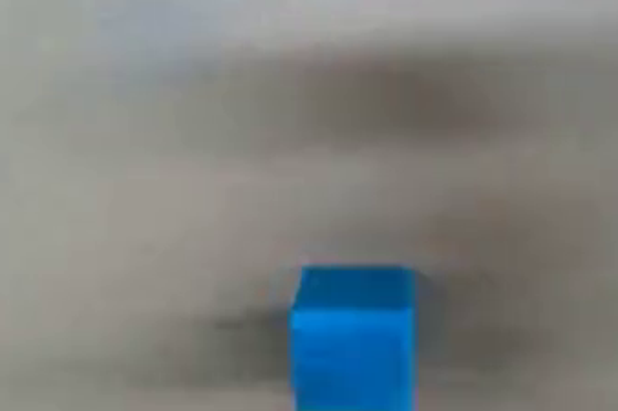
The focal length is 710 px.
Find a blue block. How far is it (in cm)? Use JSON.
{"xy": [353, 342], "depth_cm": 20.1}
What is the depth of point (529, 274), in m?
0.23
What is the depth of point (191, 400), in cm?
24.5
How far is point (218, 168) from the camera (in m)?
0.22
